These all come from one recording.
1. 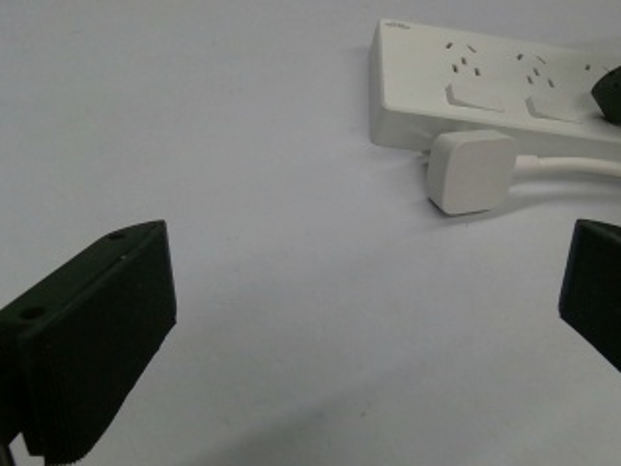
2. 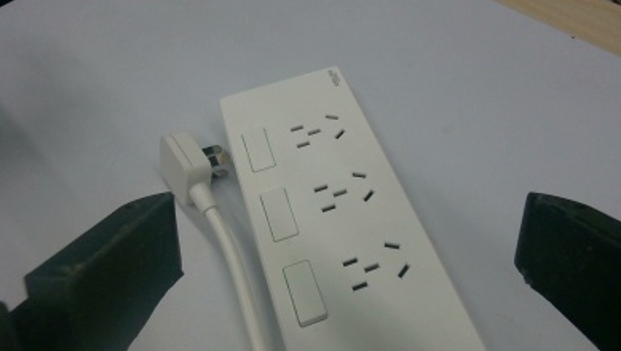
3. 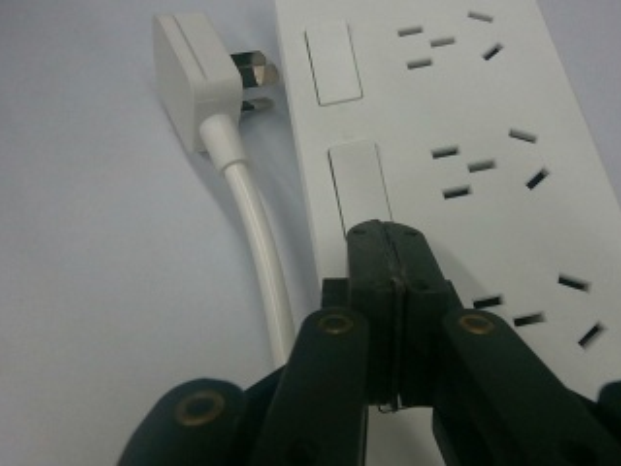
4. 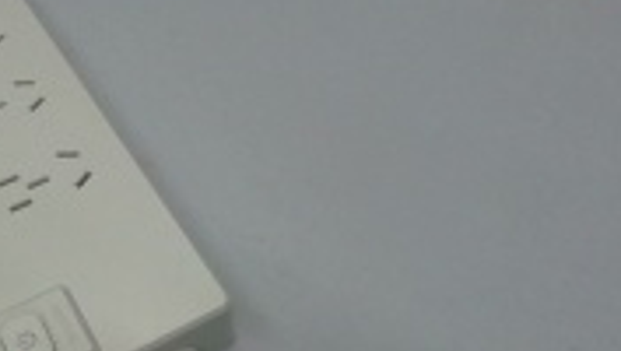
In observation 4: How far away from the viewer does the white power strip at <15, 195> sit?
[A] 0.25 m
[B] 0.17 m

A

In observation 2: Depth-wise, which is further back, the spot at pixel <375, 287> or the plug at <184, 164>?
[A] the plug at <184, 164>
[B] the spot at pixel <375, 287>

A

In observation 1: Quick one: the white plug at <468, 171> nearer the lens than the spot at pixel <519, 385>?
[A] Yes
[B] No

B

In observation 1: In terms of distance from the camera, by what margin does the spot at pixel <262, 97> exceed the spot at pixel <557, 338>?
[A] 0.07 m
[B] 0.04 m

A

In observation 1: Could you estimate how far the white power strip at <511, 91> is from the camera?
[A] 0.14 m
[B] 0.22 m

B

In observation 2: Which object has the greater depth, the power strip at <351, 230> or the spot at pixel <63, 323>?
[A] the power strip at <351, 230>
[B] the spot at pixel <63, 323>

A

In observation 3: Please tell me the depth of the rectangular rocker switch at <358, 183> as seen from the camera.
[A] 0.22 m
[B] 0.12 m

B

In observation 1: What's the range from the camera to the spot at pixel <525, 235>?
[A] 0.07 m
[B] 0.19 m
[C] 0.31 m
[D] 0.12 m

B

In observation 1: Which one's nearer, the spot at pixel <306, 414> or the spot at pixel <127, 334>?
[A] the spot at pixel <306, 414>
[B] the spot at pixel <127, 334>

B

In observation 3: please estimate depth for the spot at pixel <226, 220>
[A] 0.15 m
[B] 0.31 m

A

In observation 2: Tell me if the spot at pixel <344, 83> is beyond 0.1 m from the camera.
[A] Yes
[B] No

A

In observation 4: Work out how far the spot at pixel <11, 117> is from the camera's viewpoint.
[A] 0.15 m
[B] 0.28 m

B

